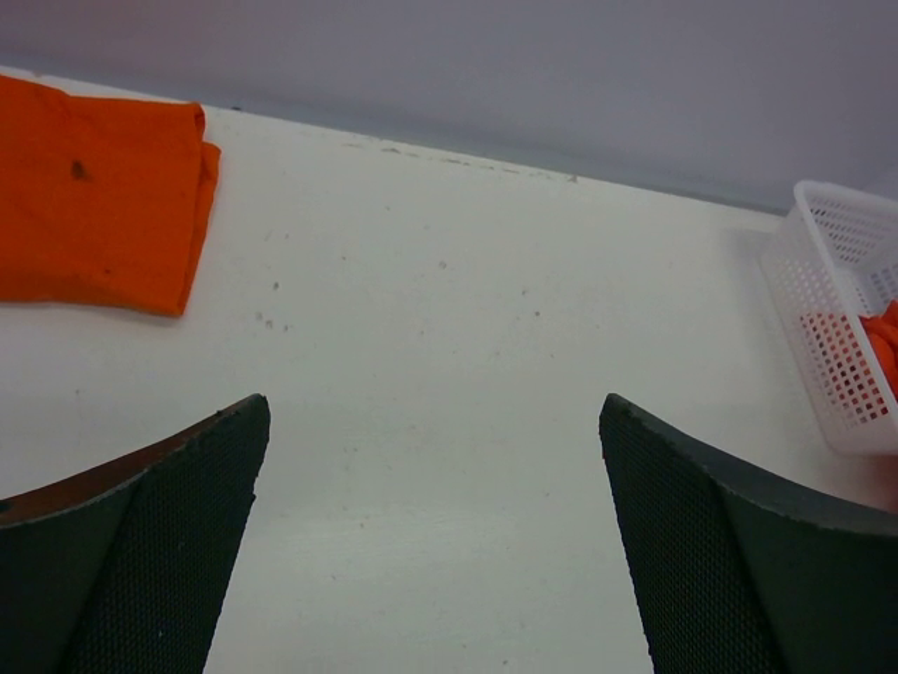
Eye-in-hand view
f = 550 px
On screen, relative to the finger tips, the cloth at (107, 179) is higher.
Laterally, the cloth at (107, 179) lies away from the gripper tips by 27.7 centimetres to the left.
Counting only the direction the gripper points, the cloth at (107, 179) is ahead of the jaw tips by 31.6 centimetres.
